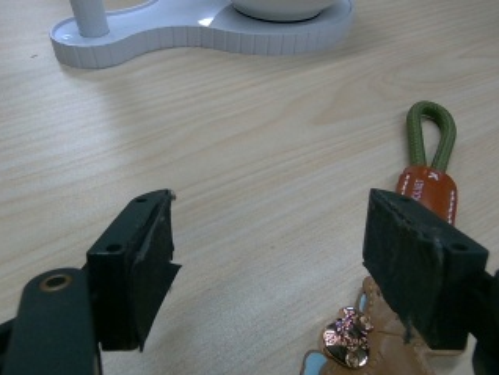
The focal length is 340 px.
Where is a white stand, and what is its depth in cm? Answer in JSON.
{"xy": [99, 40], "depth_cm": 22.5}
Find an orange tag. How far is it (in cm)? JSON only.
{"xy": [426, 184], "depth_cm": 14.8}
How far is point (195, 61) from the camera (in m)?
0.24
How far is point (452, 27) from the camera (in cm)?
30.6
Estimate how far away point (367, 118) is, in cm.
20.1
